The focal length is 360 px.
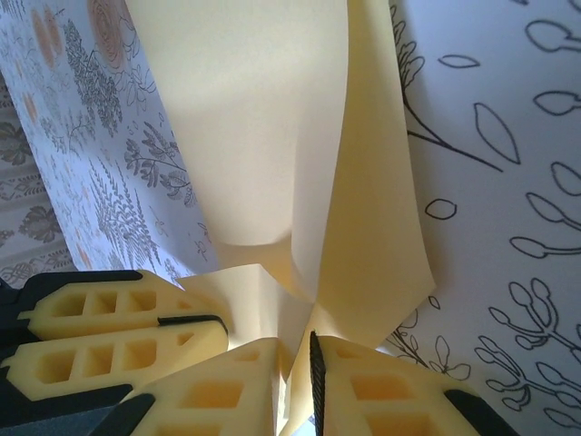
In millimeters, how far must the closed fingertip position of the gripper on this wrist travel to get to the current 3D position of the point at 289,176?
47

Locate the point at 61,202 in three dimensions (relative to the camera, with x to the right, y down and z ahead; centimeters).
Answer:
(-32.7, -2.2, 49.5)

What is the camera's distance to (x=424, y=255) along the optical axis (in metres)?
0.073

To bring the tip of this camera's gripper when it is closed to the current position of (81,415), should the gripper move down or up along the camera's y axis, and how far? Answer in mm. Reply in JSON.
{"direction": "down", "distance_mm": 19}

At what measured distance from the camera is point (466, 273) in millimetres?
69

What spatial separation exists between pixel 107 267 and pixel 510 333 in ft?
1.300

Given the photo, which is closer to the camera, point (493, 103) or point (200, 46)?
point (493, 103)

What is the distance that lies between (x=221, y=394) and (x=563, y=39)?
82 millimetres

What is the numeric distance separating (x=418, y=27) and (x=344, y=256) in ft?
0.168

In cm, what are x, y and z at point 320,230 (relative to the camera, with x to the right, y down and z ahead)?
(0.7, 0.3, 9.0)

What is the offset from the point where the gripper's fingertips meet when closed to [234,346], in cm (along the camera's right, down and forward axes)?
(-2.4, 1.4, 4.3)

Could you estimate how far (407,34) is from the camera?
6.2 cm

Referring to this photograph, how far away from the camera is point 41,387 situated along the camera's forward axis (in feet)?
0.323

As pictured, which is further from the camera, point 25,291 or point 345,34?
point 25,291

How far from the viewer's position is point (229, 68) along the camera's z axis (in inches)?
3.99

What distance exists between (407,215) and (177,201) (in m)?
0.123

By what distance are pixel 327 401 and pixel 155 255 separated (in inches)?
7.37

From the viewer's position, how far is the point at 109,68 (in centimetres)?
17.8

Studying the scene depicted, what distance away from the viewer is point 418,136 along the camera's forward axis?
0.067m

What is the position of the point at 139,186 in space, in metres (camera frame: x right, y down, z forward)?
(-0.089, -0.018, 0.204)

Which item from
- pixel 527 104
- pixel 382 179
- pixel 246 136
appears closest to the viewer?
pixel 527 104

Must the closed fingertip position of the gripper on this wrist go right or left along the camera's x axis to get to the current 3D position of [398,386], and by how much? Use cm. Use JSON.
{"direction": "right", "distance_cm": 2.0}

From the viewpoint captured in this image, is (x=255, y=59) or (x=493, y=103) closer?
(x=493, y=103)

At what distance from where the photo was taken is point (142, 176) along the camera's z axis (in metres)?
0.195

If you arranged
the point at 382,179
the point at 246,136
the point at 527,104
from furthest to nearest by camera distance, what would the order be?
the point at 246,136
the point at 382,179
the point at 527,104

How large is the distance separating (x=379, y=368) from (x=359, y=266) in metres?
0.024

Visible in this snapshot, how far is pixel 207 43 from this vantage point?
105mm
